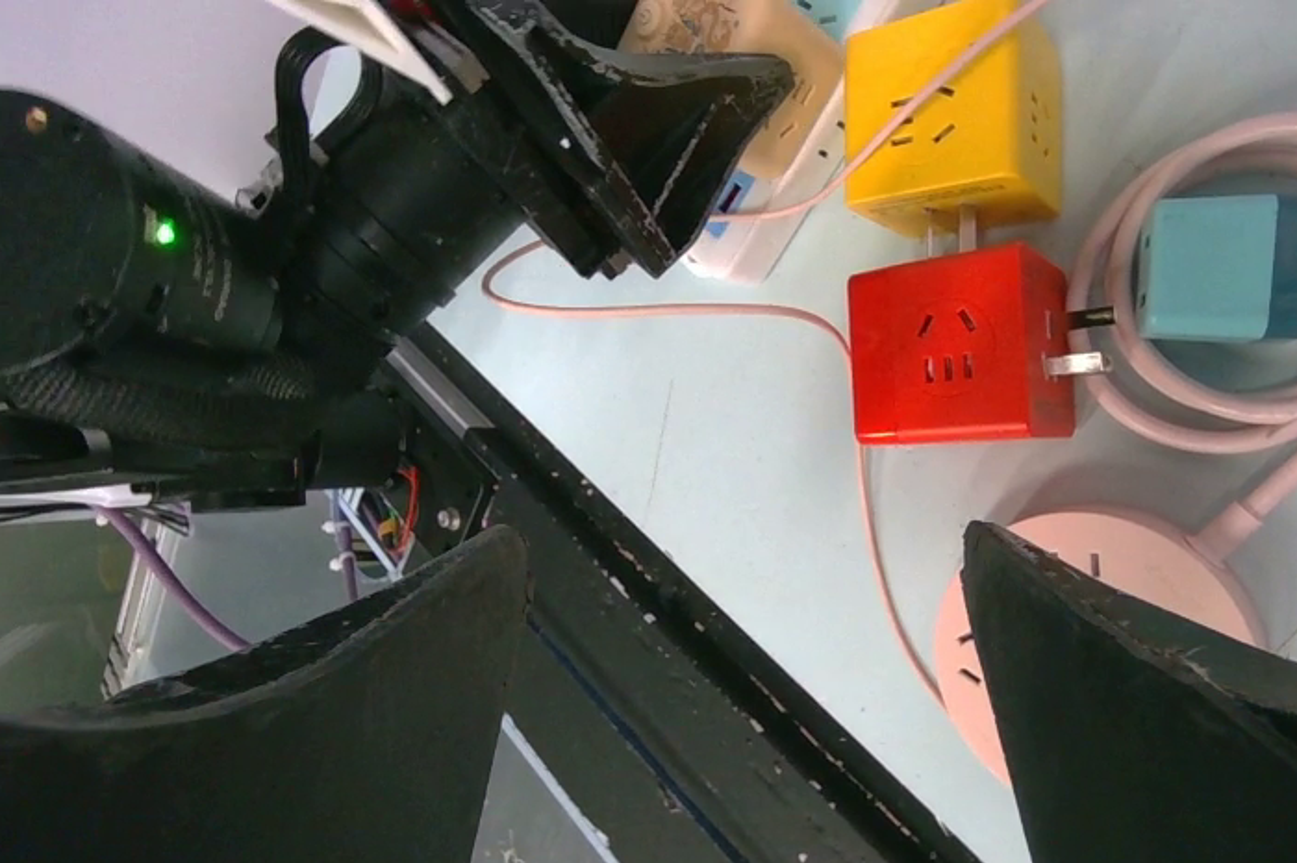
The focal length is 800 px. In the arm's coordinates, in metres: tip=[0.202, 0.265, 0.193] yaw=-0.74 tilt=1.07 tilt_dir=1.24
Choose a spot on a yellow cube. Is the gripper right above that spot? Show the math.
Yellow cube: pixel (971, 156)
Spot straight below the gripper: (1030, 514)
Error right in the image ≈ 0.004 m
Error up in the image ≈ 0.112 m
Image right, in the arm's axes = (cos(yaw), sin(yaw)) = (cos(-0.74), sin(-0.74)) = (0.738, -0.674)
Image up, in the arm's axes = (-sin(yaw), cos(yaw)) = (0.674, 0.738)
Move = error right · image right + error up · image up = 0.004 · (0.738, -0.674) + 0.112 · (0.674, 0.738) = (0.078, 0.080) m
Target = tip + move = (0.202, 0.265) + (0.078, 0.080) = (0.280, 0.345) m
Distance to move = √(0.078² + 0.080²) = 0.112 m
Lined up (within 0.02 m)? 0.112 ≥ 0.02, so no
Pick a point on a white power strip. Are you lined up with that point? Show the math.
White power strip: pixel (736, 250)
Spot straight below the gripper: (1030, 514)
Error right in the image ≈ -0.126 m
Error up in the image ≈ 0.118 m
Image right, in the arm's axes = (cos(yaw), sin(yaw)) = (cos(-0.74), sin(-0.74)) = (0.738, -0.674)
Image up, in the arm's axes = (-sin(yaw), cos(yaw)) = (0.674, 0.738)
Move = error right · image right + error up · image up = -0.126 · (0.738, -0.674) + 0.118 · (0.674, 0.738) = (-0.013, 0.172) m
Target = tip + move = (0.202, 0.265) + (-0.013, 0.172) = (0.189, 0.437) m
Distance to move = √((-0.013)² + 0.172²) = 0.172 m
Lined up (within 0.02 m)? 0.172 ≥ 0.02, so no
